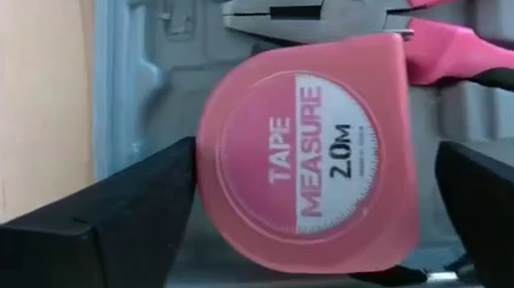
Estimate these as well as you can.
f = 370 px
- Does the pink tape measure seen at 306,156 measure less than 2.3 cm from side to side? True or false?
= False
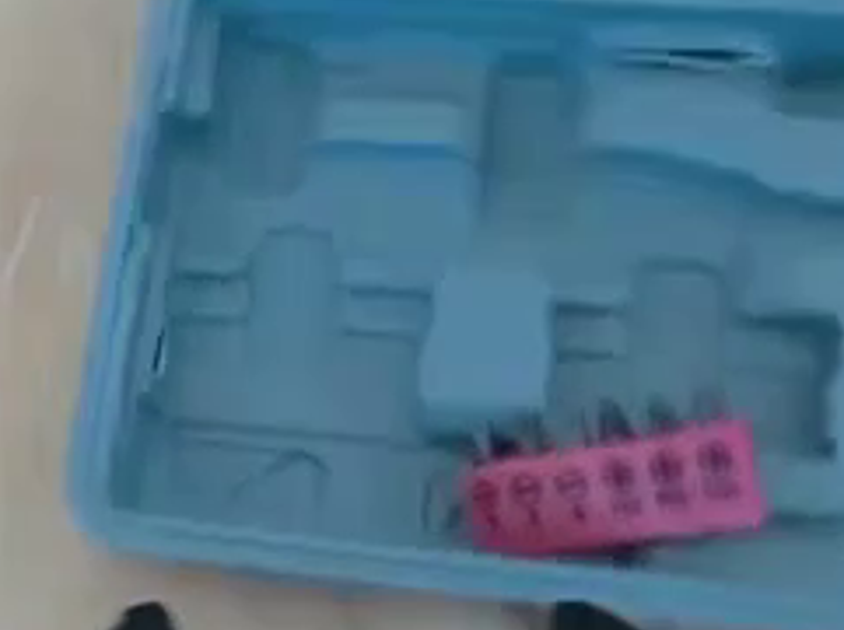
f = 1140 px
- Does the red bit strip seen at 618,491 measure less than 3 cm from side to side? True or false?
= True
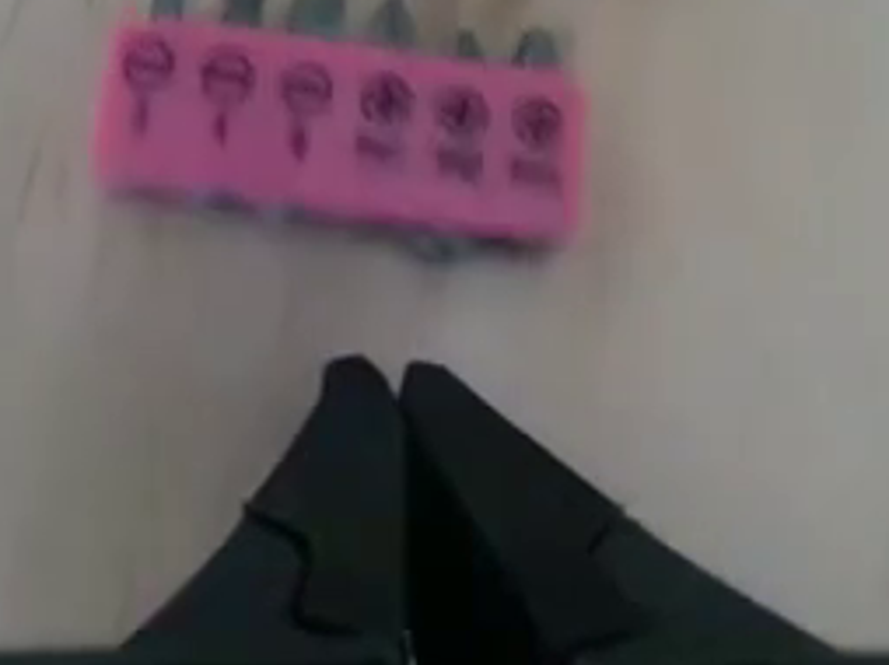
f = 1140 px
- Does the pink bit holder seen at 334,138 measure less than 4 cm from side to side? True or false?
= True
